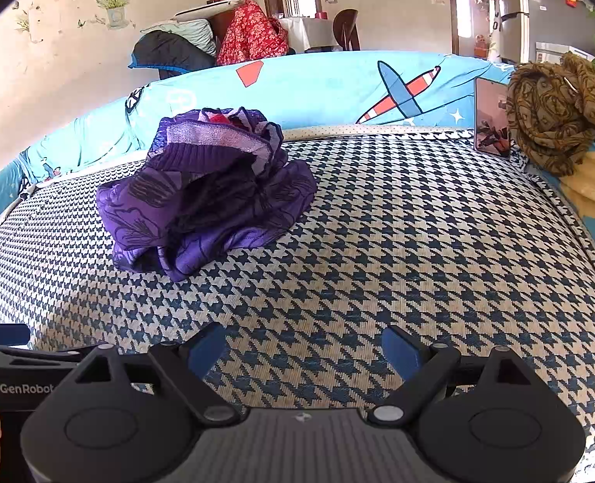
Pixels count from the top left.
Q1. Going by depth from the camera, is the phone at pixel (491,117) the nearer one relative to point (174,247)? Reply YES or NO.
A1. NO.

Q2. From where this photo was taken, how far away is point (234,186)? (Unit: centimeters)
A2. The depth is 31.2 cm.

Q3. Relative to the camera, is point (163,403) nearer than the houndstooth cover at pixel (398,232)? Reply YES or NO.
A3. YES.

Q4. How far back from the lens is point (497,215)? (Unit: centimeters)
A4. It's about 29.2 cm away.

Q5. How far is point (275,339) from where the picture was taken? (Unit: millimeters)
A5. That's 225 mm.

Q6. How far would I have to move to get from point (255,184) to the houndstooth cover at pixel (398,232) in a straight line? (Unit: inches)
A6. Somewhere around 6.3 in.

